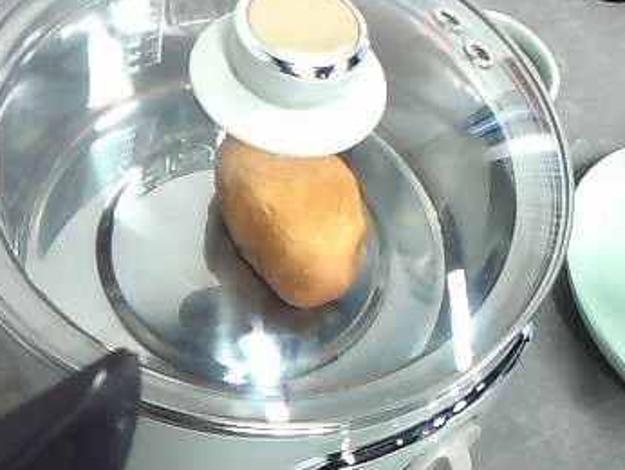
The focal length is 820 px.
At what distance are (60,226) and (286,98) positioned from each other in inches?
6.13

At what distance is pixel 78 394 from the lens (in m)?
0.11

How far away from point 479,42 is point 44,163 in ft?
0.65

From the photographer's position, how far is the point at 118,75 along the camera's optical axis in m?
0.39

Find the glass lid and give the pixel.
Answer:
(414, 78)

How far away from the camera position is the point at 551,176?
13.28 inches

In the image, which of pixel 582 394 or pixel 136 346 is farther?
pixel 582 394

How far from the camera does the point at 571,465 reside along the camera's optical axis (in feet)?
1.39

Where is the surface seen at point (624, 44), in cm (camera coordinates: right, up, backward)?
(24.2, 14.8, -60.8)

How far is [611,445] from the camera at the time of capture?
0.43 m

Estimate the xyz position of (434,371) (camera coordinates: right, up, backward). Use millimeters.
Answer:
(43, -48, -291)

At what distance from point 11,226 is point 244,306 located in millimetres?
120

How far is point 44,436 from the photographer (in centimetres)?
10.3

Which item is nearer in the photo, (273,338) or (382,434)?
(382,434)

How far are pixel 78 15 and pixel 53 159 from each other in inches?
2.50

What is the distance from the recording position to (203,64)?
0.965 feet

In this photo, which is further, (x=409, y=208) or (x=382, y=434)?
(x=409, y=208)

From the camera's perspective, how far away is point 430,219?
0.43 metres
